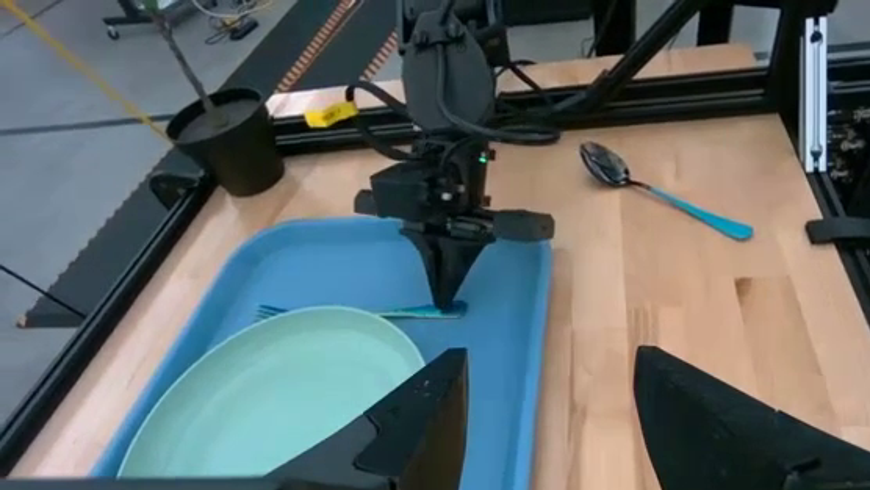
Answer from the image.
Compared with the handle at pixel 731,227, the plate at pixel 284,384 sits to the left in the photo.
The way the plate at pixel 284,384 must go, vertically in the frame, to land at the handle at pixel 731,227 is up.
